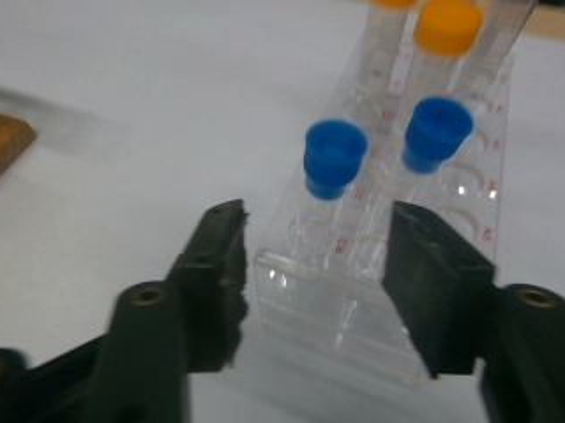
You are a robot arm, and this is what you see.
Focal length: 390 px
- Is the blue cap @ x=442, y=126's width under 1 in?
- yes
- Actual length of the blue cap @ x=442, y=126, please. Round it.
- 1 in
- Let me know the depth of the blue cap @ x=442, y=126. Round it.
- 4 in
